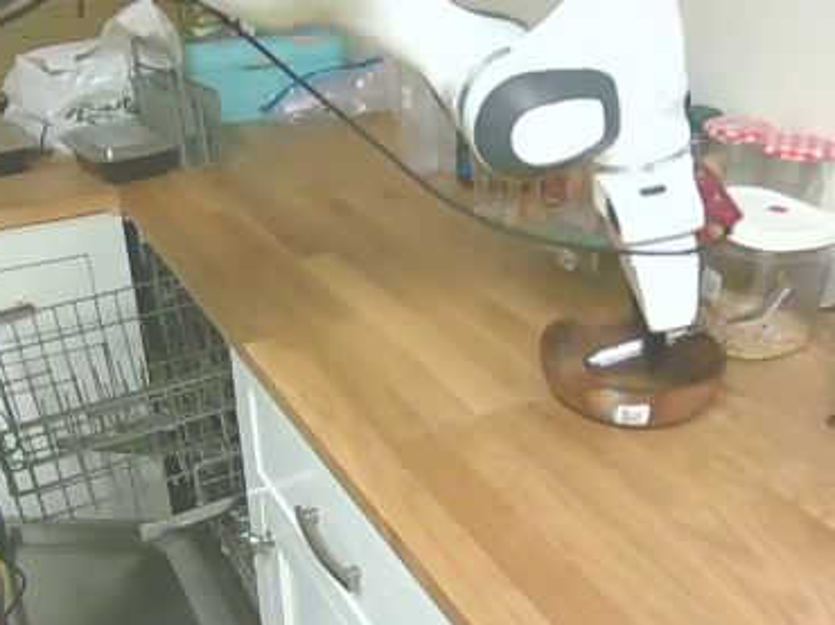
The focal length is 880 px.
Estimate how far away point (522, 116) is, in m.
0.619
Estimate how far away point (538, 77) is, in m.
0.615
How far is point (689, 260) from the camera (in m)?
0.661
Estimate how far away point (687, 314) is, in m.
0.681
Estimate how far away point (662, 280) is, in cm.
66.8
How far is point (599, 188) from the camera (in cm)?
69.3
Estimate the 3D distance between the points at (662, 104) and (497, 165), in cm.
12.9
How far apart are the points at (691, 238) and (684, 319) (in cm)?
6.4
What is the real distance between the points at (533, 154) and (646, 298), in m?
0.144
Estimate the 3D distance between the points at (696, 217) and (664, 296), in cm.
6.4
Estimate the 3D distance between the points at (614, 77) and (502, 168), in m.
0.100
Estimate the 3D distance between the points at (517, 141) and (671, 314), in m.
0.183
